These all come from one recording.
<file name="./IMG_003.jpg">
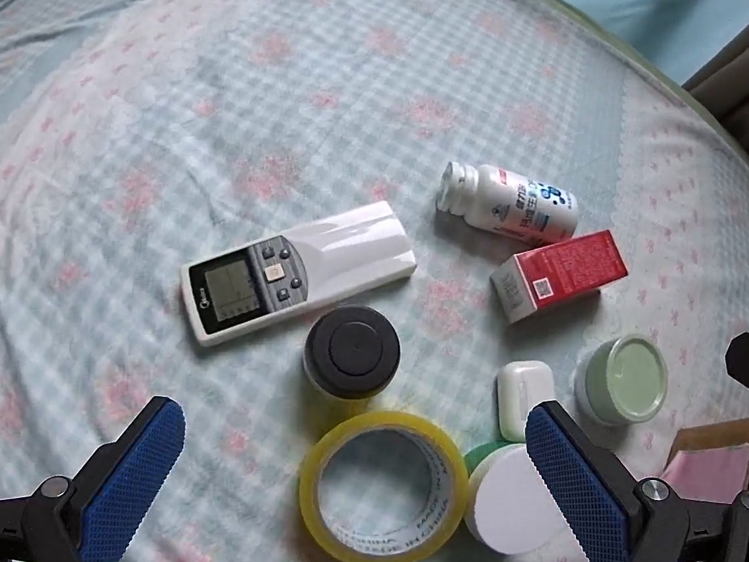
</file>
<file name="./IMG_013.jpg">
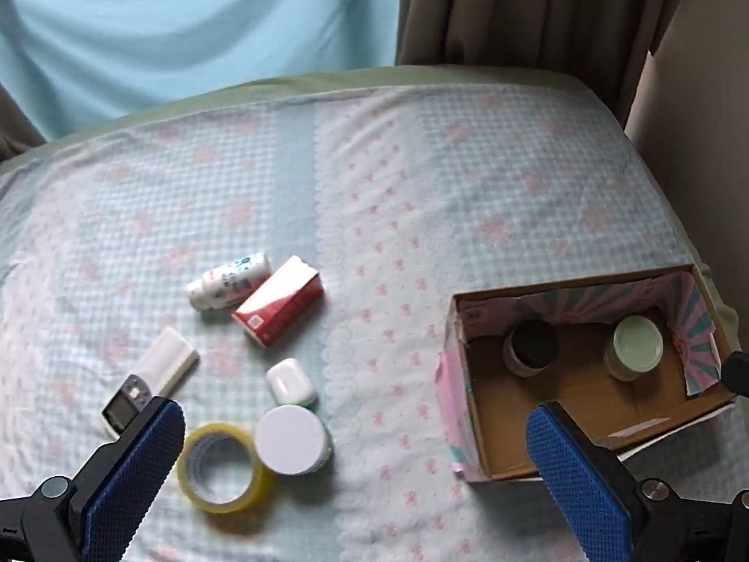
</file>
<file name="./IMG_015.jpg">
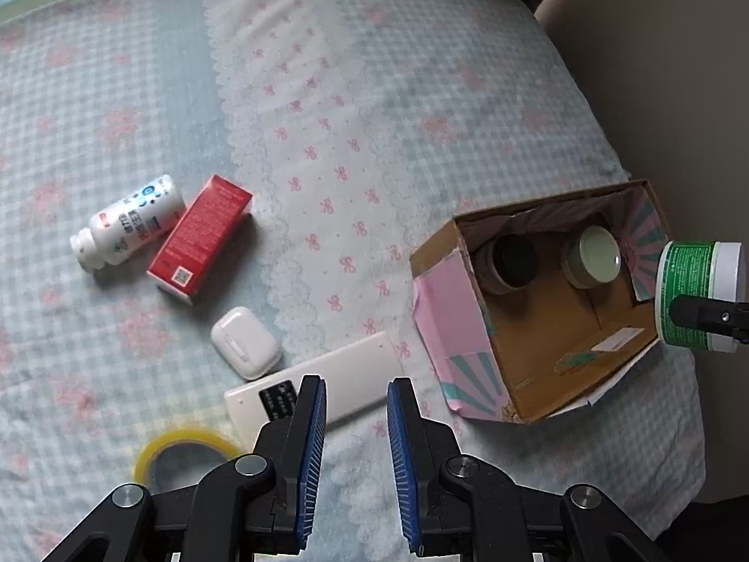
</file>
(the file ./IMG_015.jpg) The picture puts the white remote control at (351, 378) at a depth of 36 cm.
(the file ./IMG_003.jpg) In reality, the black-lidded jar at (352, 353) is 5 cm wide.
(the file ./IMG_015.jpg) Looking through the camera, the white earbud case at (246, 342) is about 33 cm away.
